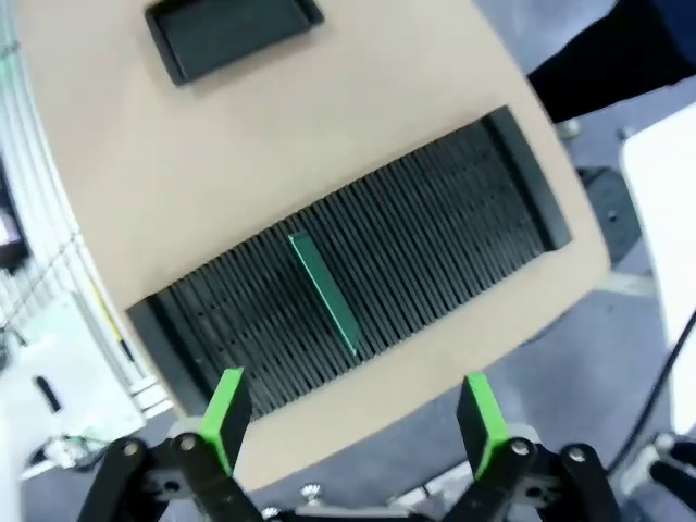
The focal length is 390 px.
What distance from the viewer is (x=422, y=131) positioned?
0.433m

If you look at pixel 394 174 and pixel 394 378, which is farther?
pixel 394 378

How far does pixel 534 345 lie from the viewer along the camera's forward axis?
1.434m

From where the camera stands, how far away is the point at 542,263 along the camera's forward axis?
1.497 feet

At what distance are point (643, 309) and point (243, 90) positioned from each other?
193.9 cm

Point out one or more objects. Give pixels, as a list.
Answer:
- BCB (324, 291)

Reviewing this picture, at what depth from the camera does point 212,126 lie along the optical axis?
1.327ft

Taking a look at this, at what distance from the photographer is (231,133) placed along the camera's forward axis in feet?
1.337

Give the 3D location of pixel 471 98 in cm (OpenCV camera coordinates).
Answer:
(15.5, -21.7, 43.7)

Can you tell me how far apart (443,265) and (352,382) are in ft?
0.546

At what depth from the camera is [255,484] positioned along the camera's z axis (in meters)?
0.428

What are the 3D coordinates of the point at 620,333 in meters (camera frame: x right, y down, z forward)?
(1.274, 0.288, 1.487)

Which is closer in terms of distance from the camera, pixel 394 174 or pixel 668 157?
pixel 394 174

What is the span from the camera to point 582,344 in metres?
1.463

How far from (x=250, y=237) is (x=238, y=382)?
11.01 inches

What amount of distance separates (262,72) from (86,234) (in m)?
0.286

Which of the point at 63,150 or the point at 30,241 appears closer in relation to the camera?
the point at 63,150

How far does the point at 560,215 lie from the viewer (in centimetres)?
40.8
